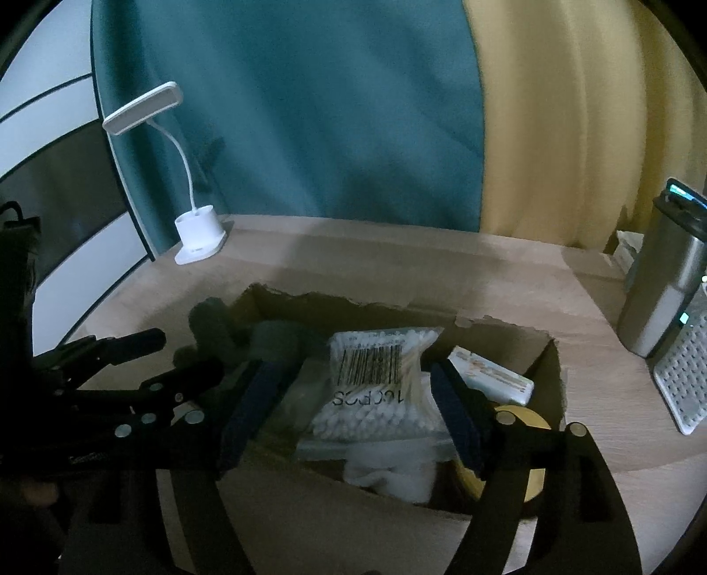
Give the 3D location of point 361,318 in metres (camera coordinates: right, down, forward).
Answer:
(0.009, 0.022, 0.210)

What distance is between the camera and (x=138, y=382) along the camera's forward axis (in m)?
0.245

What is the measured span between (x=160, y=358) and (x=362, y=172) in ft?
1.319

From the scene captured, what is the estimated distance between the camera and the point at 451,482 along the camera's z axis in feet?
0.375

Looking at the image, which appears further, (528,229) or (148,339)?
(528,229)

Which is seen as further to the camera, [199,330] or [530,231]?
[530,231]

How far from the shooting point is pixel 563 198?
28.8cm

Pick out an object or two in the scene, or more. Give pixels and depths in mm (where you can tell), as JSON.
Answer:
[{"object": "open cardboard box", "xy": [398, 314], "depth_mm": 193}, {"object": "yellow curtain", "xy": [575, 133]}, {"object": "steel tumbler", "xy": [663, 292]}, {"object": "small white carton", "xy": [491, 378], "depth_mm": 152}, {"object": "white perforated basket", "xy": [685, 376]}]

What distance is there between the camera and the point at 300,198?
1.649 feet

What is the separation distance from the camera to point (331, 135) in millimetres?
381

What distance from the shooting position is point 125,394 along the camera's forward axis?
8.6 cm

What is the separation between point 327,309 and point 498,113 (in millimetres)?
324

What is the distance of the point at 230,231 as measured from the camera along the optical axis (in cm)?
54.0

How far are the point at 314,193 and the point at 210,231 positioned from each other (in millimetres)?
213

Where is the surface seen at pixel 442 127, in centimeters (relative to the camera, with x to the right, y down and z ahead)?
(12.8, -22.3, 31.2)

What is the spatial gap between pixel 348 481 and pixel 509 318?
226mm

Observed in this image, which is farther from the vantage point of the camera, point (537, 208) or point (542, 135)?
point (537, 208)

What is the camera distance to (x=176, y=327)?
0.317 meters
